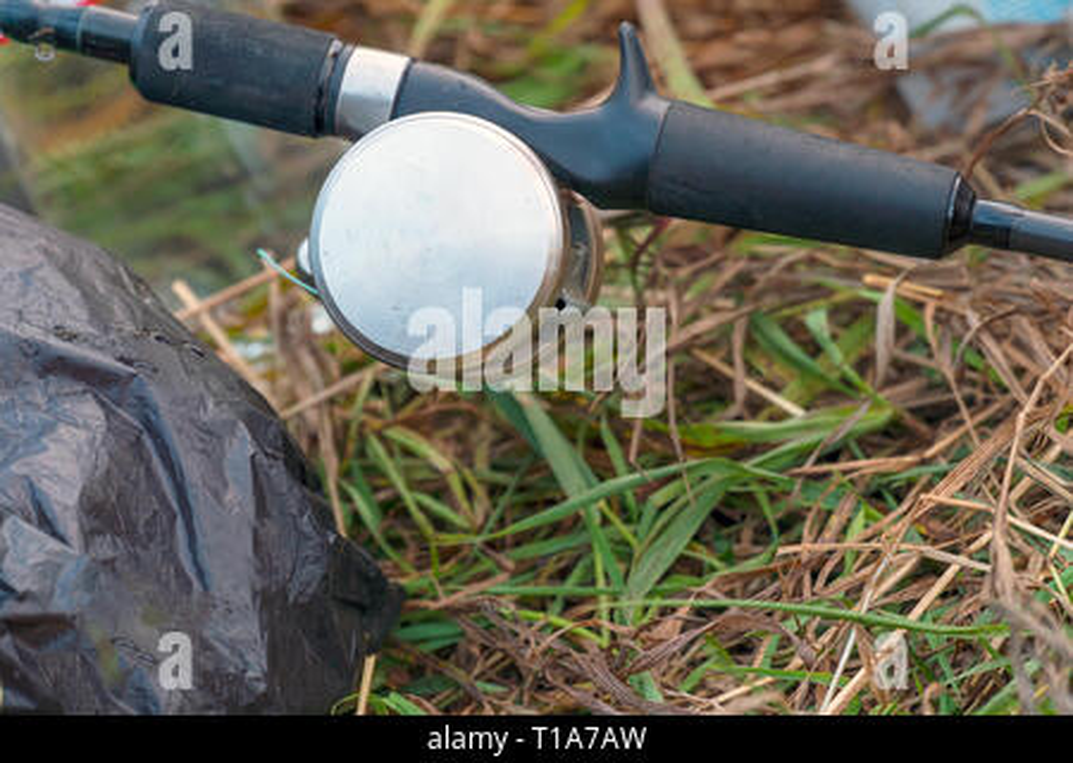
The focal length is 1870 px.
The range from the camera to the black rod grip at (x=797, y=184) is 19.8 in.
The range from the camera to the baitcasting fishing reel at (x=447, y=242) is 19.4 in.
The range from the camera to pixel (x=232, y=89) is 20.9 in.
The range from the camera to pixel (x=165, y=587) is 19.1 in.
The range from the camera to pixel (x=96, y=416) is 19.4 in.
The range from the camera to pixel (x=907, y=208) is 19.5 in.
